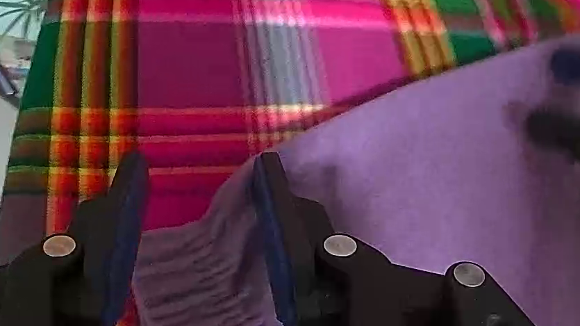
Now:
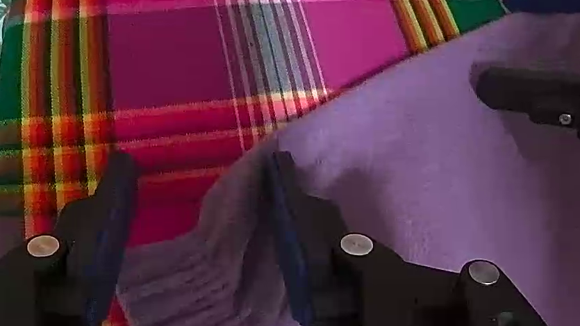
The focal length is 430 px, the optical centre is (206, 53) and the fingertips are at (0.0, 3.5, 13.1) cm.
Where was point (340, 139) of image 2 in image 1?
[339, 150]
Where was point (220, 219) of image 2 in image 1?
[223, 211]
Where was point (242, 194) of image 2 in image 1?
[243, 190]
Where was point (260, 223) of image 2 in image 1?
[258, 217]
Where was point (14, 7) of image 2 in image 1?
[50, 6]
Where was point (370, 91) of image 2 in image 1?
[369, 109]
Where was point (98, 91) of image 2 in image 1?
[125, 89]
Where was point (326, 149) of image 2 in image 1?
[325, 157]
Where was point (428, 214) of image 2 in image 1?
[412, 222]
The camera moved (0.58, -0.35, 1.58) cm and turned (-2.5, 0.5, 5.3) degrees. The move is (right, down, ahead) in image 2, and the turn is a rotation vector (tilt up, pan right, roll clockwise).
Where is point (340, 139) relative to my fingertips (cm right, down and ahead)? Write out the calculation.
Match in image 1: (339, 150)
Lens distortion: small
Corrected for the turn = (339, 150) rotated by (2.5, -0.5, -5.3) degrees = (341, 118)
Disparity in y = 118 - 139 = -21 px
Pixels from centre = 118 - 53 = 65 px
Depth = (focal length × move down - pixels from centre × move ahead) / disparity = (430 × (-0.35) - 65 × 1.58) / (-21) = (-150.5 - 102.7) / (-21) = -253.2 / (-21) = 12.1 cm
Right of the camera ≈ 3.9 cm
Down from the camera ≈ 2.5 cm
From the fingertips = (right, down, depth) - fingertips = (3.9, 2.5, 12.1) - (0.0, 3.5, 13.1) = (3.9, -1.0, -1.0) cm
If I closed now, would that point be between the fingertips? maybe
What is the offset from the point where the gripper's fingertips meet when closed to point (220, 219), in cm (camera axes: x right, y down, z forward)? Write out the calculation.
Match in image 1: (223, 211)
Lens distortion: small
Corrected for the turn = (223, 211) rotated by (2.5, -0.5, -5.3) degrees = (232, 188)
Disparity in y = 188 - 219 = -31 px
Pixels from centre = 188 - 53 = 135 px
Depth = (focal length × move down - pixels from centre × move ahead) / disparity = (430 × (-0.35) - 135 × 1.58) / (-31) = (-150.5 - 213.3) / (-31) = -363.8 / (-31) = 11.7 cm
Right of the camera ≈ 0.4 cm
Down from the camera ≈ 4.7 cm
From the fingertips = (right, down, depth) - fingertips = (0.4, 4.7, 11.7) - (0.0, 3.5, 13.1) = (0.4, 1.2, -1.4) cm
If I closed now, would that point be between the fingertips? yes
